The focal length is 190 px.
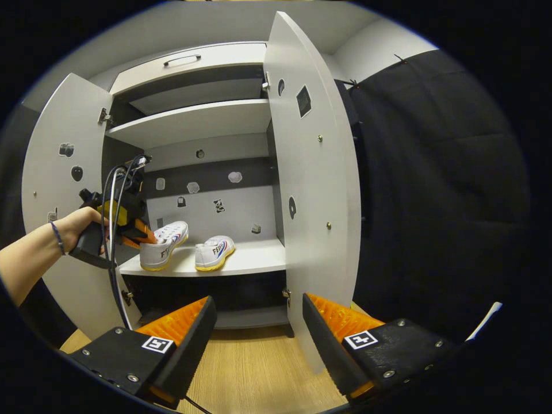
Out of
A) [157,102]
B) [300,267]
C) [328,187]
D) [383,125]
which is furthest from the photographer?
[383,125]

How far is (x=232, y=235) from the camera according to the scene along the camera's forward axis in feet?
2.186

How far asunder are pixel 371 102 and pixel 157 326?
1.416 meters

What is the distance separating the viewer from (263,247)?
571 millimetres

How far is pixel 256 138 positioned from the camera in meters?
0.649

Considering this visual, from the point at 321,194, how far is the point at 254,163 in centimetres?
50.5

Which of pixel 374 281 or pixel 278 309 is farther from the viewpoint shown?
pixel 374 281

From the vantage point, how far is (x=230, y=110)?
425 millimetres

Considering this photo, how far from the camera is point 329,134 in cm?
15.5

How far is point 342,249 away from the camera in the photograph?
0.159 metres

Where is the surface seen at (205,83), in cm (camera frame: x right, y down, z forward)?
(-21.2, -46.2, 44.0)

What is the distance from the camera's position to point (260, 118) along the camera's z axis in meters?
0.511

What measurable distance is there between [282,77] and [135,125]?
41.1 centimetres

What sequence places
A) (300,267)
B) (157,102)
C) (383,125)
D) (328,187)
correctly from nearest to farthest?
(328,187) < (300,267) < (157,102) < (383,125)

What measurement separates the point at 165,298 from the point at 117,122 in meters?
0.733

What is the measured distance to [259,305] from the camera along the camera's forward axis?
0.556 m

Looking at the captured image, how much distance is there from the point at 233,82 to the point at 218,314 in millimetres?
886

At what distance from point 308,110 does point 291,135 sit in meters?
0.081

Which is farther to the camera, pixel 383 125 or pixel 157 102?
pixel 383 125

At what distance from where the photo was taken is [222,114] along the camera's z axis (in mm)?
441

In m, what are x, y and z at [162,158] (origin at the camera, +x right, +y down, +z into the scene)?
(-0.428, -0.214, 0.587)

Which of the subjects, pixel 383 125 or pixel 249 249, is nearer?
pixel 249 249

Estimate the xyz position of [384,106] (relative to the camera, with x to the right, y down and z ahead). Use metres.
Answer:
(0.707, -0.712, 0.839)
